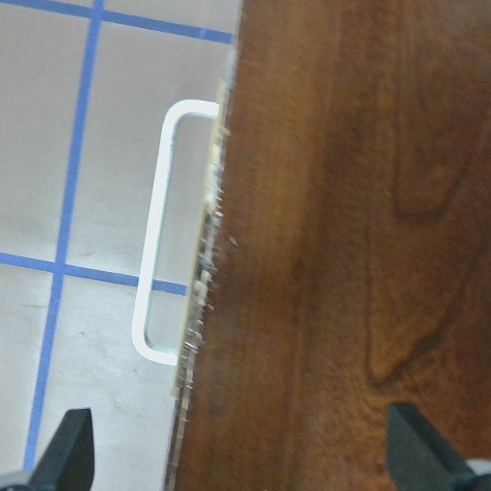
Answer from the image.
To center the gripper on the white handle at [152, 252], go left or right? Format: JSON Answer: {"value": "left"}
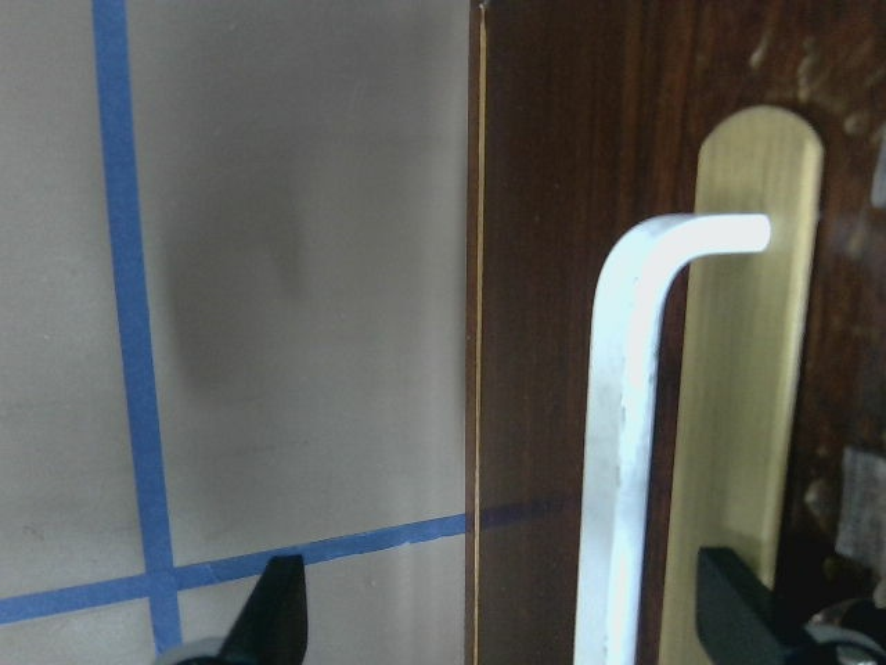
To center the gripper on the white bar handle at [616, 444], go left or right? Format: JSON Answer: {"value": "right"}
